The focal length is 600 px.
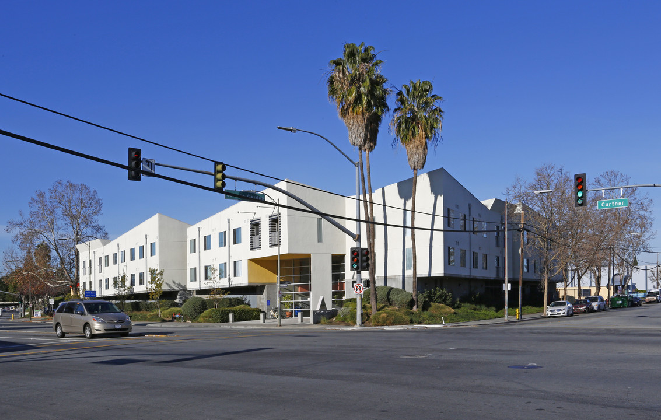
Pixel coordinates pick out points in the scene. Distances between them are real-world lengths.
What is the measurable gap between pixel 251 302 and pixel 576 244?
30.0 meters

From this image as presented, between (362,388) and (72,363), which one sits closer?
(362,388)

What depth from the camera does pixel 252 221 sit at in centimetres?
5438

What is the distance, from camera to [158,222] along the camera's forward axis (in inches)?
2692

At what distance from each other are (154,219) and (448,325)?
4316 centimetres

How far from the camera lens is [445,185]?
4753 centimetres

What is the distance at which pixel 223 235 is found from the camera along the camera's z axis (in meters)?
60.2

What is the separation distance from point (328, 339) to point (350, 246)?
95.2ft

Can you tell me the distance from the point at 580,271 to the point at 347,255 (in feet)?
94.8

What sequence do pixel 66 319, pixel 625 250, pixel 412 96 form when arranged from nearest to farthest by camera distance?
pixel 66 319
pixel 412 96
pixel 625 250

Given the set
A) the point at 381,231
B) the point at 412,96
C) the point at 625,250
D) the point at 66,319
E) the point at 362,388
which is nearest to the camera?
the point at 362,388

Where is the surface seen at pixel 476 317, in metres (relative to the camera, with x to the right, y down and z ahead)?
(10.78, 7.91, 44.34)

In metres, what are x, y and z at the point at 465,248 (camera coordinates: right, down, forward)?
(11.41, 3.28, 50.81)

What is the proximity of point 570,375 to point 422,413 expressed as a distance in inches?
188

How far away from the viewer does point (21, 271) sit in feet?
249

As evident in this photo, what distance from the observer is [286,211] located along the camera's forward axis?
4962cm

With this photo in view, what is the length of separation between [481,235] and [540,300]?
22994mm

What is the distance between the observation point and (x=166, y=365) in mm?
14469

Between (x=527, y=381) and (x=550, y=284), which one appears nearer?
(x=527, y=381)

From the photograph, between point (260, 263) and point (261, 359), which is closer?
point (261, 359)

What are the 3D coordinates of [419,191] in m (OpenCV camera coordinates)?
(7.07, -1.51, 47.88)

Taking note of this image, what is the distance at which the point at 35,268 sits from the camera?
256 ft

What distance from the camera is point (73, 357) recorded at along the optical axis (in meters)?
17.0
